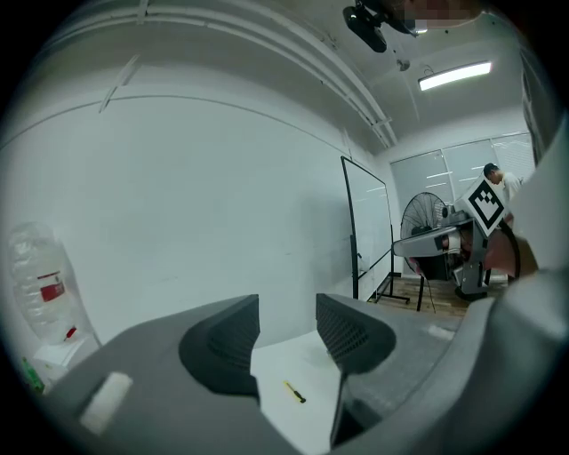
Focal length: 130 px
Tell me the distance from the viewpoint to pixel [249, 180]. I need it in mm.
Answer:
754
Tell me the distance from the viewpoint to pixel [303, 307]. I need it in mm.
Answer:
917
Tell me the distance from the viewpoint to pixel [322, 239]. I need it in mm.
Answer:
1079
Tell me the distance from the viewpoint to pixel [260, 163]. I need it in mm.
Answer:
807
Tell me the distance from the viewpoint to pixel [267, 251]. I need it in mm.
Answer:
788
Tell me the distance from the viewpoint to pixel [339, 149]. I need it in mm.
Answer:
1408
